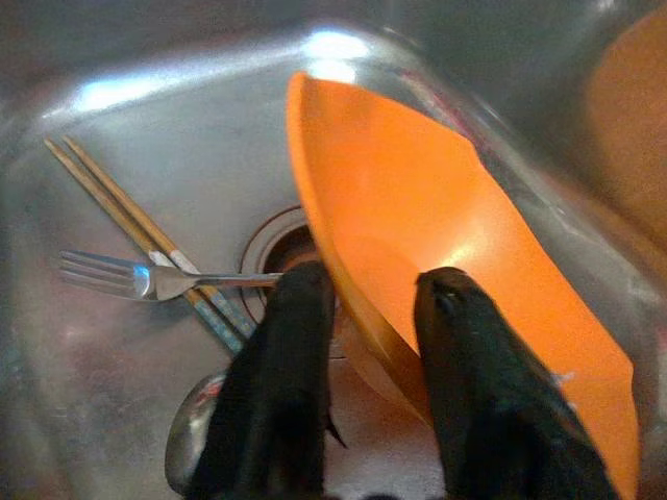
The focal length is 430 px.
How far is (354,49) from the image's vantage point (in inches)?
12.80

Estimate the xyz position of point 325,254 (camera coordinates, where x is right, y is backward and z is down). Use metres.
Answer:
(-0.003, -0.098, 0.001)

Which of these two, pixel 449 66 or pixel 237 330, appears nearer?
pixel 237 330

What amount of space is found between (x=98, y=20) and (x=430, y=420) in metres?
0.273

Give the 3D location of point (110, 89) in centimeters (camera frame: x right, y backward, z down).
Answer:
(-14.1, -26.0, -10.2)

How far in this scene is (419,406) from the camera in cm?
9.0

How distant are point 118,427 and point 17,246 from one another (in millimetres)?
102

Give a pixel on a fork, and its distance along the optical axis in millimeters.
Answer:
(157, 279), 214 millimeters

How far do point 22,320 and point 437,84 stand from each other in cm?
29.7

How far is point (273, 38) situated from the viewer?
11.91 inches

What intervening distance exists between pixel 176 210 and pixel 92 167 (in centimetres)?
5.5

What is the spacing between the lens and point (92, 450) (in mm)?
175

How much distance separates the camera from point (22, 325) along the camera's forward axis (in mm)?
185

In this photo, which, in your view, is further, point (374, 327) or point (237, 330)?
point (237, 330)

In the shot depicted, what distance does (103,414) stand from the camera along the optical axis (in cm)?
18.5

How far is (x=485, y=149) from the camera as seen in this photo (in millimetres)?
293

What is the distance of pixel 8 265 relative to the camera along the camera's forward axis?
196 mm

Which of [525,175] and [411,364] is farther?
[525,175]
